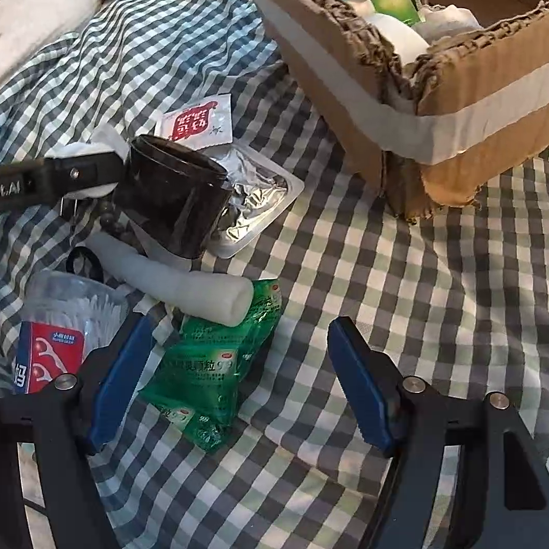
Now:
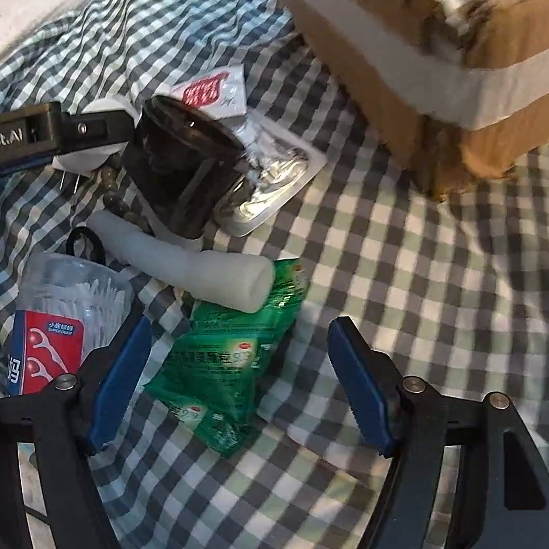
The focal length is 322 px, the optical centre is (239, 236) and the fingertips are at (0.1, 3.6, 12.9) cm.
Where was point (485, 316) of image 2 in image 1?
[451, 330]
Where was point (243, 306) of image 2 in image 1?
[225, 320]
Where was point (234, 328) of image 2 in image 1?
[218, 339]
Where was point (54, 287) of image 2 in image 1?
[56, 301]
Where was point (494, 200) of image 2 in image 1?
[464, 221]
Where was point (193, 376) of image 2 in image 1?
[182, 383]
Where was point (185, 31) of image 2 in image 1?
[178, 58]
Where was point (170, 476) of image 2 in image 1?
[161, 473]
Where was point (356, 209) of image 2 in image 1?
[331, 233]
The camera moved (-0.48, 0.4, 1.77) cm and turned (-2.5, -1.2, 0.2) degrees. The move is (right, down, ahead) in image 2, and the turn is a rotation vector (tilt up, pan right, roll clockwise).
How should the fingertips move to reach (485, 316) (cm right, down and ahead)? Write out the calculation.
Match in image 1: (451, 330)
Lens distortion: too large to triangulate
Depth by eye ≈ 11.0 cm
Right of the camera ≈ 11.1 cm
Down from the camera ≈ 3.6 cm
Offset = (right, down, depth) - fingertips = (11.1, 3.6, 11.0) - (0.1, 3.6, 12.9) = (11.0, 0.0, -1.9) cm
Between the fingers? no
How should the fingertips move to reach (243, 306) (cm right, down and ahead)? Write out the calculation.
Match in image 1: (225, 320)
Lens distortion: small
Without the rotation = (225, 320) rotated by (2.5, 1.2, -0.2) degrees = (232, 305)
Disparity in x = 232 - 243 = -11 px
Pixels from centre = 232 - 239 = -7 px
Depth = (focal length × move right - pixels from centre × move ahead) / disparity = (322 × (-0.48) - (-7) × 1.77) / (-11) = (-154.56 - (-12.39)) / (-11) = -142.17 / (-11) = 12.9 cm
Right of the camera = (x - centre x) × depth / focal length = (243 - 239) × 12.9 / 322 = 0.2 cm
Down from the camera = (y - centre y) × depth / focal length = (306 - 236) × 12.9 / 322 = 2.8 cm
Offset = (right, down, depth) - fingertips = (0.2, 2.8, 12.9) - (0.1, 3.6, 12.9) = (0.1, -0.8, 0.0) cm
Between the fingers? yes
